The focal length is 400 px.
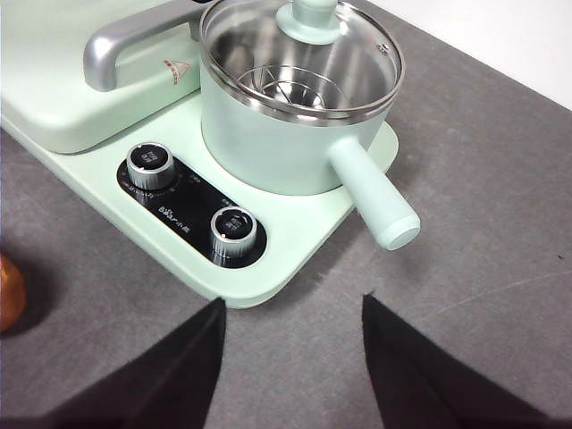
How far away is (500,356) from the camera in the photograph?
1.141 ft

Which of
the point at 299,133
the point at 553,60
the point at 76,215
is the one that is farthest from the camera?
the point at 553,60

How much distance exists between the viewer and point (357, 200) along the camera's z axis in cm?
27.6

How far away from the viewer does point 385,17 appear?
662mm

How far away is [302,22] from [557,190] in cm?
38.7

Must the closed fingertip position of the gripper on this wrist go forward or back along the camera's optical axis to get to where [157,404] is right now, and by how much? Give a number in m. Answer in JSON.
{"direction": "back", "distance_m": 0.048}

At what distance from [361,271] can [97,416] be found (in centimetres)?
32.0

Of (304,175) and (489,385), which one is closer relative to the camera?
(489,385)

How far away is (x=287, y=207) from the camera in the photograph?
1.077ft

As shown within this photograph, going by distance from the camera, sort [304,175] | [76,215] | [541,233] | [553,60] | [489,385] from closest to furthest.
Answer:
[489,385]
[304,175]
[76,215]
[541,233]
[553,60]

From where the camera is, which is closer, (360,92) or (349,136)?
(349,136)

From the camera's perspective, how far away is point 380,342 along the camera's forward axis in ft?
0.329

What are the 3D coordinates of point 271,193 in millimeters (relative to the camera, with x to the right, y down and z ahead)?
(-18, -17, 334)

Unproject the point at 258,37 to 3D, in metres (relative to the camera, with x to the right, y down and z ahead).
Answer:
(-0.030, -0.154, 0.352)

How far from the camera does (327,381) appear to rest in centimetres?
30.9

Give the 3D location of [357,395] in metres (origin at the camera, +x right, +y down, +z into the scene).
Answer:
(0.048, 0.138, 0.307)

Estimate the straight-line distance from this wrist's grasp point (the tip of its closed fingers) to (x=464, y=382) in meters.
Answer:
0.057

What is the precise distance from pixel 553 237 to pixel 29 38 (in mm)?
542

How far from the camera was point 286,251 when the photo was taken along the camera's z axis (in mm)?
305

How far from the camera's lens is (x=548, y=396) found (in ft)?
1.099

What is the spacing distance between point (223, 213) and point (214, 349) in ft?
0.627

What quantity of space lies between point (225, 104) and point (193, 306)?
0.160 metres

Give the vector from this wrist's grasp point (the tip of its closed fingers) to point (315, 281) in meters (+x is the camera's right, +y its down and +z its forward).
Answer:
(0.018, 0.031, 0.233)

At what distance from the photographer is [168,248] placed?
0.940 feet

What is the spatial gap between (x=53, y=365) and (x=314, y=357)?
18.7cm

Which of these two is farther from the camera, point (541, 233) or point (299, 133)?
point (541, 233)

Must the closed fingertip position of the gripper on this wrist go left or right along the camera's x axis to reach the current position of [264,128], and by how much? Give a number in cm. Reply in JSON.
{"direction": "left", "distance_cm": 2.1}
